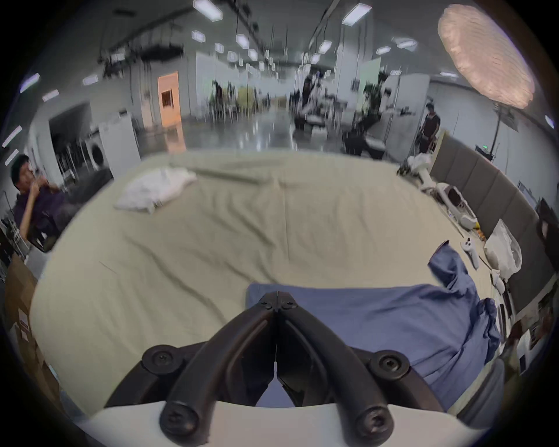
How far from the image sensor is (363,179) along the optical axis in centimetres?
58.7

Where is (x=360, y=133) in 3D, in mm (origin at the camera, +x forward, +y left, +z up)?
(2139, -1269, 1426)

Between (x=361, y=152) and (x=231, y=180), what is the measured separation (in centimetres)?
236.7

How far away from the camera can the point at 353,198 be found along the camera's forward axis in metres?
0.475

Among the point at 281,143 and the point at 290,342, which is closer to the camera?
the point at 290,342

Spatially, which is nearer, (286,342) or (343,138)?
(286,342)

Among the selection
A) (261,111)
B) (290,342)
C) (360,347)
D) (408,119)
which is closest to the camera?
(290,342)

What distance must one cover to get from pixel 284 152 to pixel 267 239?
560 millimetres

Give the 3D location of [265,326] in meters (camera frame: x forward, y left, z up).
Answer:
(0.078, 0.008, -0.055)

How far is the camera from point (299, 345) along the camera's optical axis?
6.7 centimetres

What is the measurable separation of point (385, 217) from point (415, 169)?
55.3 centimetres

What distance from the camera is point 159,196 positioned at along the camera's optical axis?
38.6 centimetres

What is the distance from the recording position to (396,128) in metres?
2.233

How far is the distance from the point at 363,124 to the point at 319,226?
257.8 cm

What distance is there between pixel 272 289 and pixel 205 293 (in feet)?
0.357

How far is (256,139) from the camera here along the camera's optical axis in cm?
263.4

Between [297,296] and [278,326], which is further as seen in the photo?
[297,296]

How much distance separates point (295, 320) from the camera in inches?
2.92

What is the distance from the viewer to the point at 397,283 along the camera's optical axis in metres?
0.264

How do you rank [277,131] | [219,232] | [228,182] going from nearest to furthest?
1. [219,232]
2. [228,182]
3. [277,131]

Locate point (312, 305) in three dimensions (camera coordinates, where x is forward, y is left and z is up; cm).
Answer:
(23.4, -5.1, -12.7)

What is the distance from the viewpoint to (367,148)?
6.858 feet

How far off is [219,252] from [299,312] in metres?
0.248
